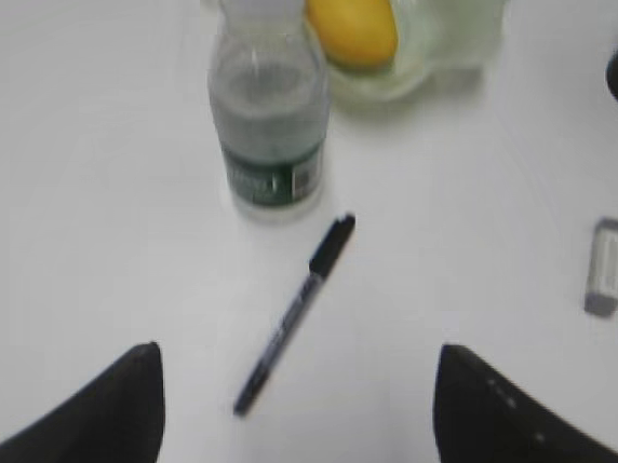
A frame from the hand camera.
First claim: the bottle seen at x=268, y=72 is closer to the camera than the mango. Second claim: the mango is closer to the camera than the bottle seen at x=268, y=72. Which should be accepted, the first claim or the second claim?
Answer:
the first claim
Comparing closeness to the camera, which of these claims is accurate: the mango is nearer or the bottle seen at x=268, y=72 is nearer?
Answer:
the bottle is nearer
